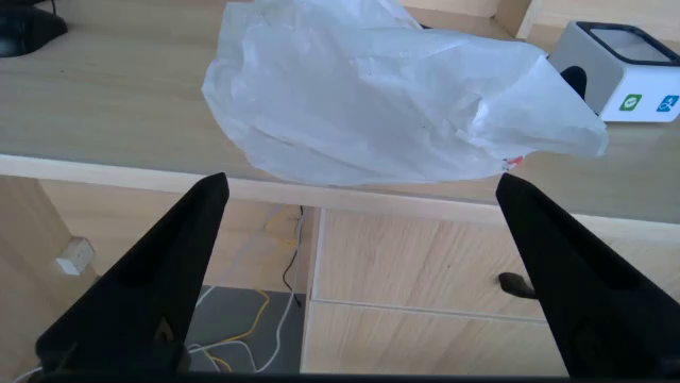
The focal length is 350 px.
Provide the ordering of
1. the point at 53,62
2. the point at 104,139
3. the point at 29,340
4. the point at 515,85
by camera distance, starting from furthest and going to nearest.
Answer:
1. the point at 29,340
2. the point at 53,62
3. the point at 104,139
4. the point at 515,85

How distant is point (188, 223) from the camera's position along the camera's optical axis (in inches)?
3.87

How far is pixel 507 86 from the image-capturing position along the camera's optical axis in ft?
0.485

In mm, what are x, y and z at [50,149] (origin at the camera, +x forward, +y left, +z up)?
(251, 210, 35)

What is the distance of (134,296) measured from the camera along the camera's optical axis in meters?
0.074

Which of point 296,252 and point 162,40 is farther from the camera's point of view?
point 296,252

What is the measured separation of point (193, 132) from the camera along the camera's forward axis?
274mm

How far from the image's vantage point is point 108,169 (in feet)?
0.802

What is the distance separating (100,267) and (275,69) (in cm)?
131.3

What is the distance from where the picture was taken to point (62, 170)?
0.243 meters

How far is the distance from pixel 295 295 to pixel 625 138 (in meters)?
1.058

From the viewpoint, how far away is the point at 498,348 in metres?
0.433

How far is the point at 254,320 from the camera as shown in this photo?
1.166 m

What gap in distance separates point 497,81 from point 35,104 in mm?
352

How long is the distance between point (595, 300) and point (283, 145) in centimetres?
14.9

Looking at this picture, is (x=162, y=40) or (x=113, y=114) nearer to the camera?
(x=113, y=114)

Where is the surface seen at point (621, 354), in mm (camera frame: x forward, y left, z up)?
(73, -58, -32)
